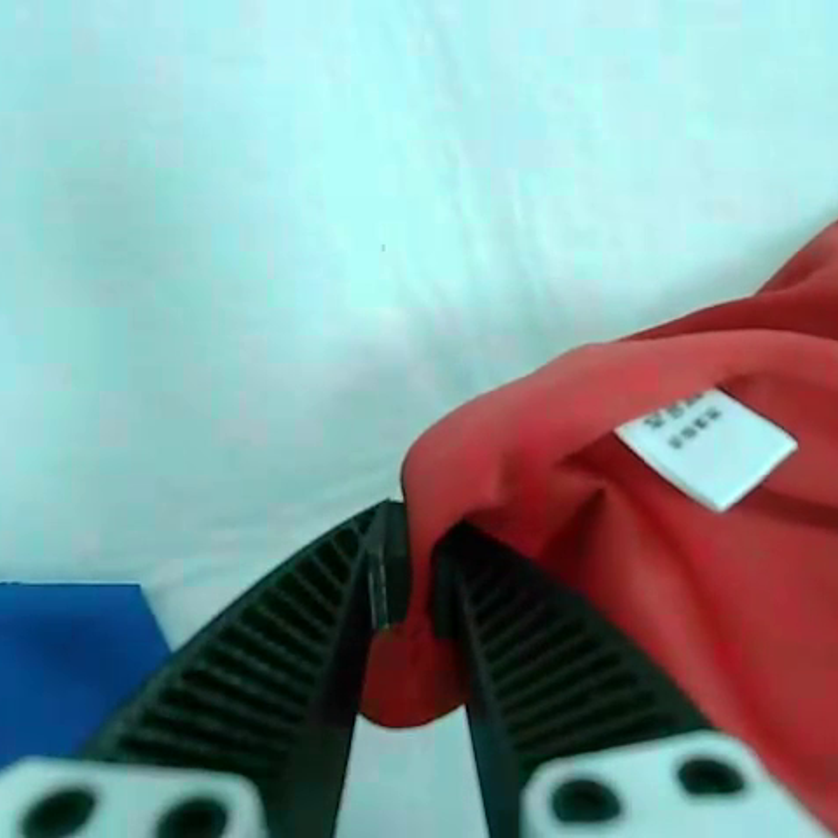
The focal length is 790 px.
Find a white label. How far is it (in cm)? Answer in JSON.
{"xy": [706, 446], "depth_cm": 13.6}
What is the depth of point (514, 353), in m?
0.16
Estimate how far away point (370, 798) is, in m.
0.18
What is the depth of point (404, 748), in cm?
17.4
